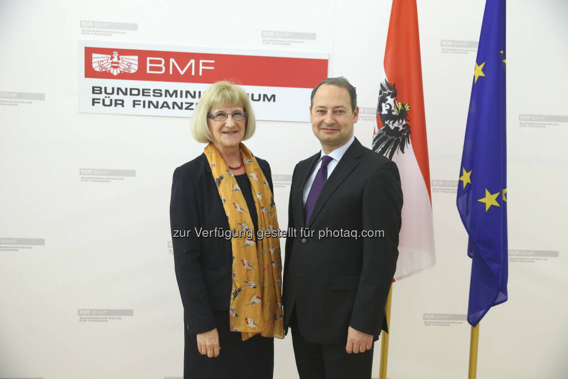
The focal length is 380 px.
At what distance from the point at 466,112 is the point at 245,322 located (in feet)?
7.22

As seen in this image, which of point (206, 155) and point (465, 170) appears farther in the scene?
point (465, 170)

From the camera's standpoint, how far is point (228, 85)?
1736 mm

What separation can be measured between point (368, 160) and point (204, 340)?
1051mm

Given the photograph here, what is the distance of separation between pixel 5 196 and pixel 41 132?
53 cm

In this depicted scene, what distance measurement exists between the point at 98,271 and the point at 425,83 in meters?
2.78

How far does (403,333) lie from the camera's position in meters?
2.87

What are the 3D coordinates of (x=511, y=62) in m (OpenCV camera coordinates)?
(1.67, -0.93, 2.76)

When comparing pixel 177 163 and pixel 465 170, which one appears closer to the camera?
pixel 465 170

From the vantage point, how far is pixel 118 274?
2789 millimetres

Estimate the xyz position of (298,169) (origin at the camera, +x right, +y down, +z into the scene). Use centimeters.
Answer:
(7, -10, 193)

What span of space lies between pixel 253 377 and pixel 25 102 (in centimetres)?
246

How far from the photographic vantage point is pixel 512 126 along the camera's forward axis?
2.79 meters

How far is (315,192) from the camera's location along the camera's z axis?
1.68 meters

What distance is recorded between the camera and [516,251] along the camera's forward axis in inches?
112

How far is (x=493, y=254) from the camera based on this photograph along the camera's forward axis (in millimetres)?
2016

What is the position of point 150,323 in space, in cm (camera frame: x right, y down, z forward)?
(-100, 101, 281)

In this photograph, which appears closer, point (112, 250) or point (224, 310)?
point (224, 310)

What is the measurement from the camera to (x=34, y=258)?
2.76 m

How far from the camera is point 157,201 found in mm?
2770

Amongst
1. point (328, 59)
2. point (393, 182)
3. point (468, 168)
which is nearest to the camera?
point (393, 182)

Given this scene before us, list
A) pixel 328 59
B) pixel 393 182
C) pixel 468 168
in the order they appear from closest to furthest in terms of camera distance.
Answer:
pixel 393 182, pixel 468 168, pixel 328 59

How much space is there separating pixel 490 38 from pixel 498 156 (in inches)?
25.9
